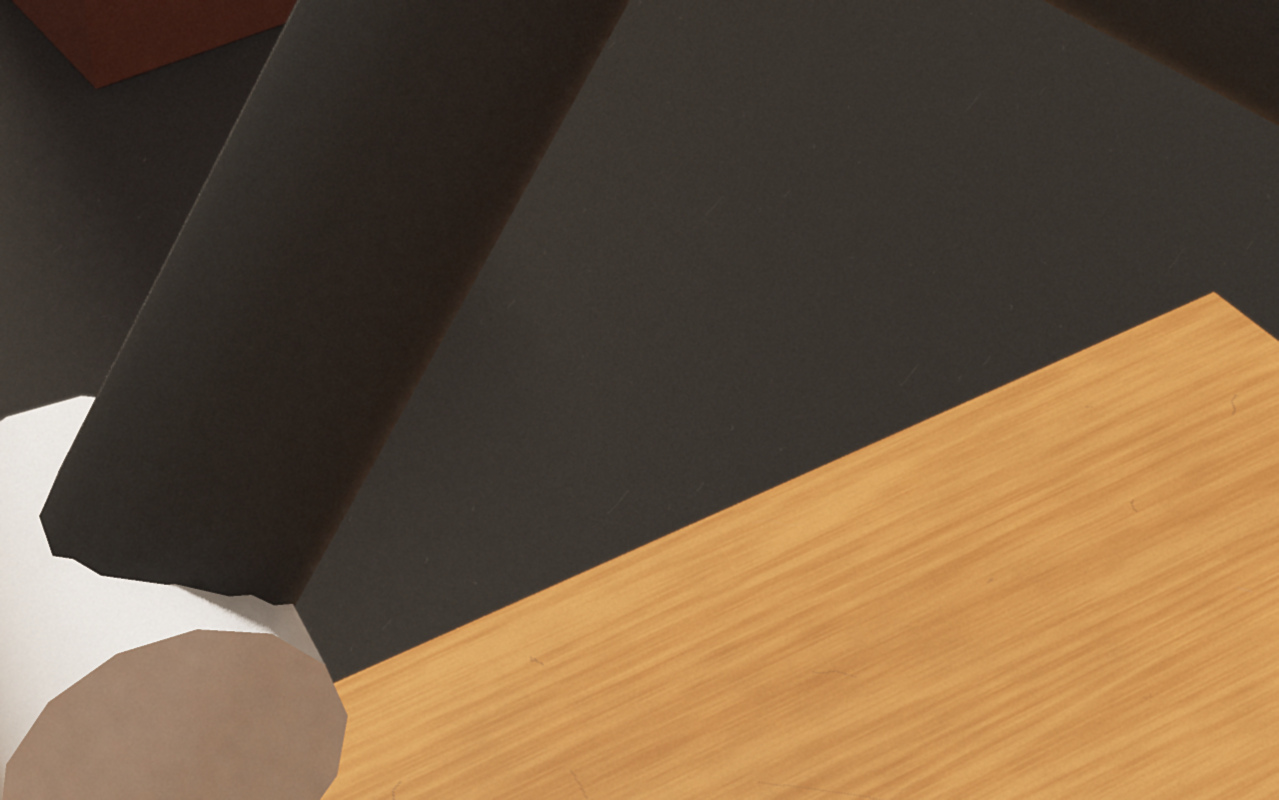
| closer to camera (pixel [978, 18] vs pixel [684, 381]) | pixel [684, 381] |
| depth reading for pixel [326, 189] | 22 inches |
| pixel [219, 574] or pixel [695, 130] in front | pixel [219, 574] |
